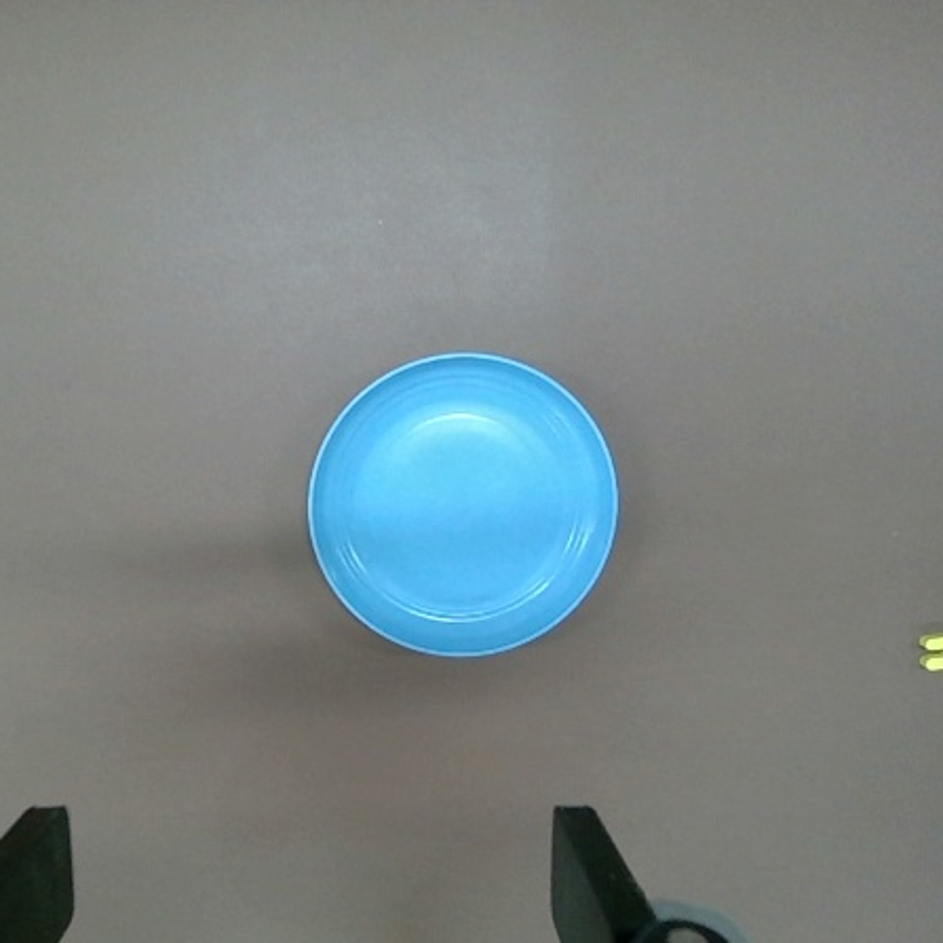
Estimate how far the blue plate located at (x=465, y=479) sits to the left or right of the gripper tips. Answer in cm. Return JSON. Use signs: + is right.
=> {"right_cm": 7}
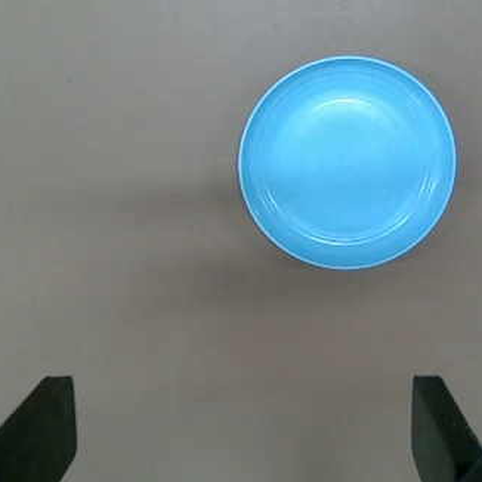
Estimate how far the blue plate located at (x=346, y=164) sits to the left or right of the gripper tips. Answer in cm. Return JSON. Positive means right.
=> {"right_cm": 7}
